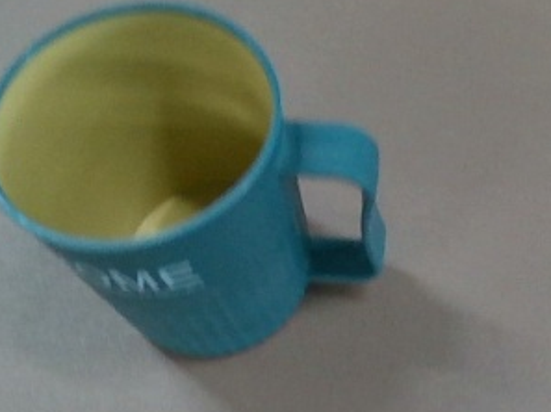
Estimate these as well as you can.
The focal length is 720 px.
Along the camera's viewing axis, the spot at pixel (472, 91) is 31.1 centimeters out.
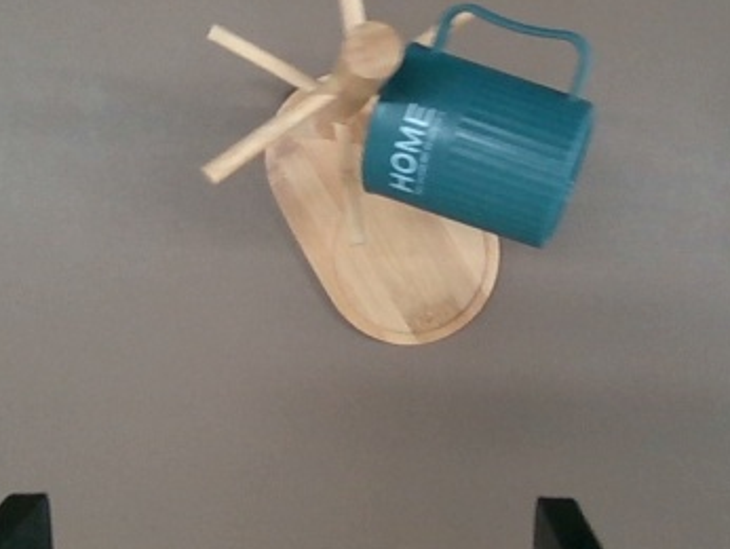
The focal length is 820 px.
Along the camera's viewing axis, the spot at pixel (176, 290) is 61.7 centimeters out.
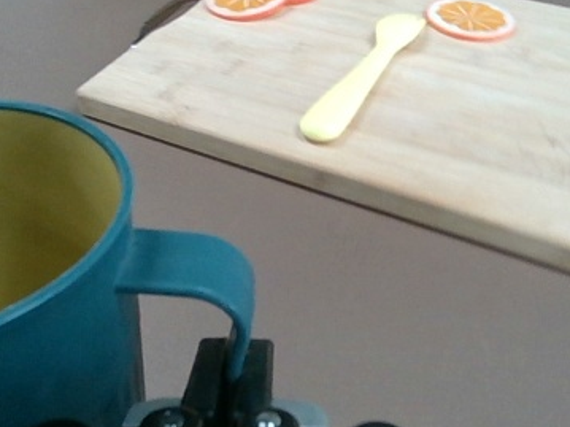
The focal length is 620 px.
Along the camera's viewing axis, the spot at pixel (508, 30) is 39.7 centimeters out.
